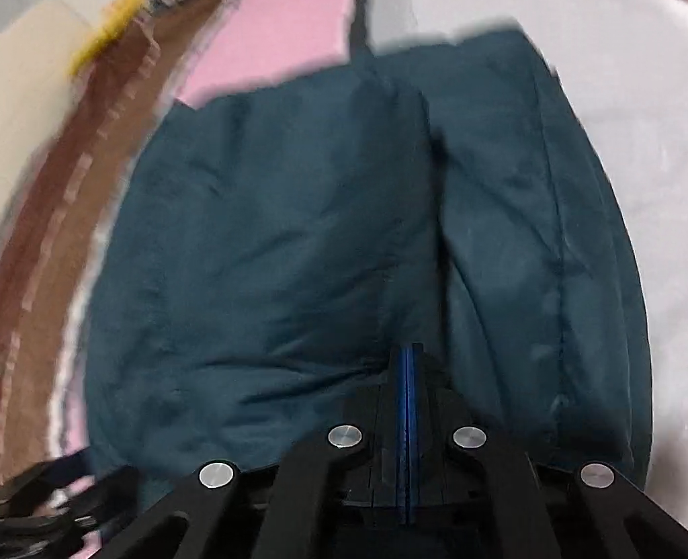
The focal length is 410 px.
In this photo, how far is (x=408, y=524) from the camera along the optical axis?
0.065m

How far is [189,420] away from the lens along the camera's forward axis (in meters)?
0.126

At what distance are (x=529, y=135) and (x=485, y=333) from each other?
0.067 metres

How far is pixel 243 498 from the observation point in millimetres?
69

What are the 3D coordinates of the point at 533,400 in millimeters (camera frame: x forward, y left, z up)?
(96, -48, -32)

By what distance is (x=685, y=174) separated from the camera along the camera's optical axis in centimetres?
16.6

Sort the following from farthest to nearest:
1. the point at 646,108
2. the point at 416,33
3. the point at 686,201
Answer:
1. the point at 416,33
2. the point at 646,108
3. the point at 686,201

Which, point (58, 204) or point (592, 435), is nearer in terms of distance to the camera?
point (592, 435)

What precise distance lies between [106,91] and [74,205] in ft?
2.046

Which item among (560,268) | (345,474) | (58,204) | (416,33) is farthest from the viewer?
(58,204)

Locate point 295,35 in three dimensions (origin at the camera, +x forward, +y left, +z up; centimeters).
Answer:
(47.7, 7.5, 32.2)

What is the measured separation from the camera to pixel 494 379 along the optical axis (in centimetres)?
10.4

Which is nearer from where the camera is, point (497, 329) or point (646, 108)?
point (497, 329)

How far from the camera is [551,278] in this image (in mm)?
100

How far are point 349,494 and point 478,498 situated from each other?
0.023 meters

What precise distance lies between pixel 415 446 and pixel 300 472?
0.024 meters

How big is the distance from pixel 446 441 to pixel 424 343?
39 mm

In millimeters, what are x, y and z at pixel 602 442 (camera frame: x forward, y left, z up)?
(84, -64, -43)

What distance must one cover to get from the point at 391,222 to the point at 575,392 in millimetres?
70

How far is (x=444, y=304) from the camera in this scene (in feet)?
0.386

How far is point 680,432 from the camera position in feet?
0.413

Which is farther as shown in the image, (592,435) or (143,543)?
(592,435)

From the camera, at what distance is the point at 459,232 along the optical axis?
4.71 inches
